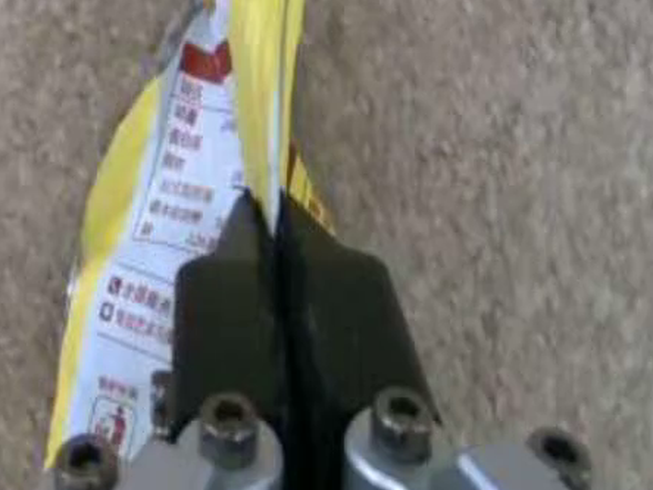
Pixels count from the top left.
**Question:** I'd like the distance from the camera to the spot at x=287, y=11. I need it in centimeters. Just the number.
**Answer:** 12.7

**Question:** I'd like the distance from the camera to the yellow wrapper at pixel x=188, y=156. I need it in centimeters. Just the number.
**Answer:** 13.7

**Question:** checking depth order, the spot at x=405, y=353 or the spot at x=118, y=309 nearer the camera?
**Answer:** spot at x=405, y=353

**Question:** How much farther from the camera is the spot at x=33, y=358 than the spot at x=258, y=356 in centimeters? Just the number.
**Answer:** 2.7

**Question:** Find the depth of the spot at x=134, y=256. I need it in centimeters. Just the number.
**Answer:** 13.2

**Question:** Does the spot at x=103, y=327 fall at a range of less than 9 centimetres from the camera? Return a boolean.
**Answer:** false

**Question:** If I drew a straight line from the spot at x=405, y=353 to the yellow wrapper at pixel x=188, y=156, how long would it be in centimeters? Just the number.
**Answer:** 5.5

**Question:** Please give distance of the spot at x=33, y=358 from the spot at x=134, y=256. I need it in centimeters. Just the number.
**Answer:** 2.5

